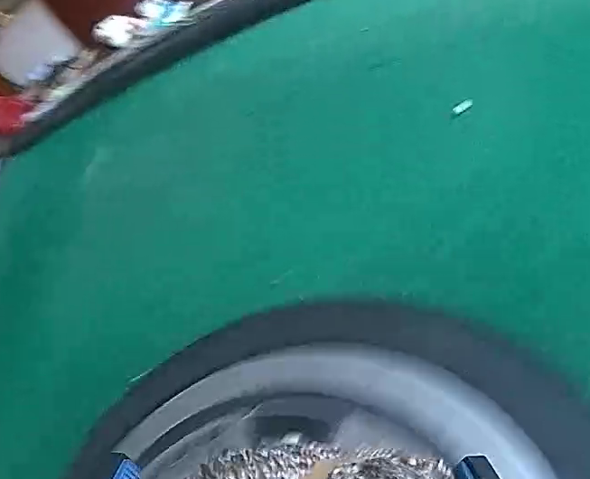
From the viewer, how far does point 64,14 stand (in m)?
2.327

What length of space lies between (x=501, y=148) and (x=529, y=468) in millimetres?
107

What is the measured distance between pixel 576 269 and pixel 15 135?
0.508 metres

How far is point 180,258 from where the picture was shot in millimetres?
226

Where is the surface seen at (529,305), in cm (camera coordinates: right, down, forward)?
(6.1, 1.5, 13.6)

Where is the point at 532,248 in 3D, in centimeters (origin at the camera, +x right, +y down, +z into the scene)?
(6.6, 0.1, 14.6)

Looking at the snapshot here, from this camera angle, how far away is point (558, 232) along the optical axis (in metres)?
0.146

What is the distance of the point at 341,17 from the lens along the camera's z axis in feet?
0.971

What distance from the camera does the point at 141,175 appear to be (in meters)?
0.293

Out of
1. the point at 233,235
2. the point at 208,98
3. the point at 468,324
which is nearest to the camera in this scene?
the point at 468,324

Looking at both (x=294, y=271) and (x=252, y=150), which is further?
(x=252, y=150)

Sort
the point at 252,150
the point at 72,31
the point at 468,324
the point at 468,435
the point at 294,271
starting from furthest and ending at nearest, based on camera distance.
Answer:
the point at 72,31 > the point at 252,150 > the point at 294,271 > the point at 468,324 > the point at 468,435

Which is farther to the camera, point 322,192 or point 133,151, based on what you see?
point 133,151

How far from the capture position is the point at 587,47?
18.9 cm

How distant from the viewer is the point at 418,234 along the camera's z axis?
17.1 cm

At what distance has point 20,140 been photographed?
1.566 feet

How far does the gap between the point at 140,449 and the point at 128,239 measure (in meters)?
0.116

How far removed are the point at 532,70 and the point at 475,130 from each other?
39 millimetres

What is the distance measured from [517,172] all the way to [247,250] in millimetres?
100

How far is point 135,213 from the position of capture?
10.67 inches

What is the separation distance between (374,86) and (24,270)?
0.220 metres

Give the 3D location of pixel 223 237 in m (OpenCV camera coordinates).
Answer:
(-0.028, -0.001, 0.220)

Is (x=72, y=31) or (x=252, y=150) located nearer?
(x=252, y=150)
